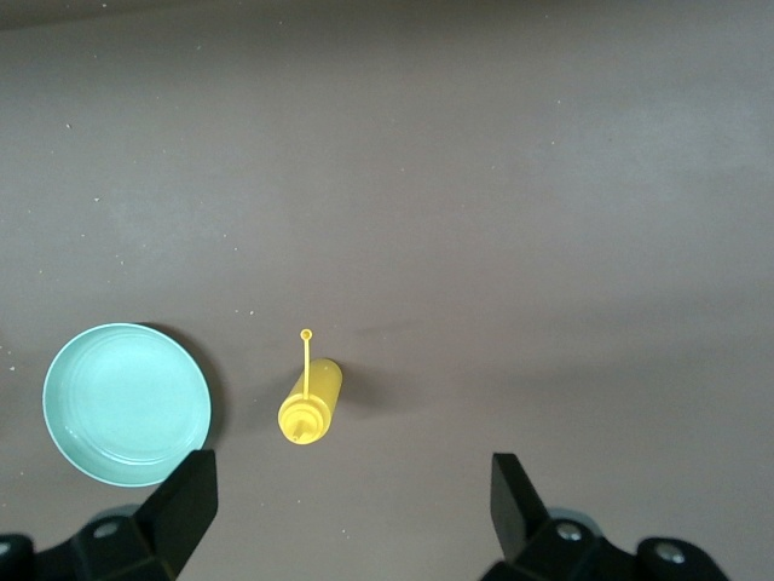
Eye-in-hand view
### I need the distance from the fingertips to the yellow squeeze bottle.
~26.1 cm

